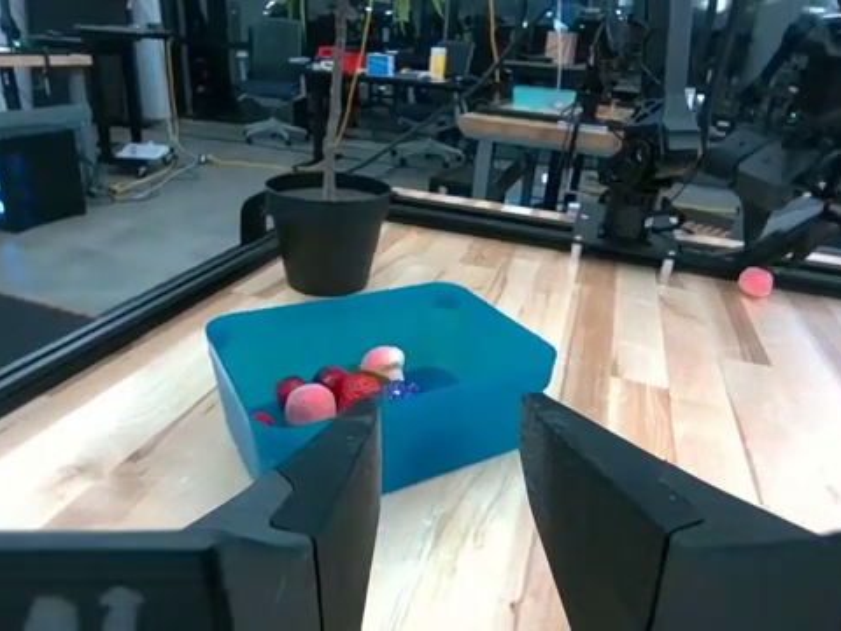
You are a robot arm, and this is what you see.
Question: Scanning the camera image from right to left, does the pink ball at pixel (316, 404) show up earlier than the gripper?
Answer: No.

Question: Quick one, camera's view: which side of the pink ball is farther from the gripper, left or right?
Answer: Left.

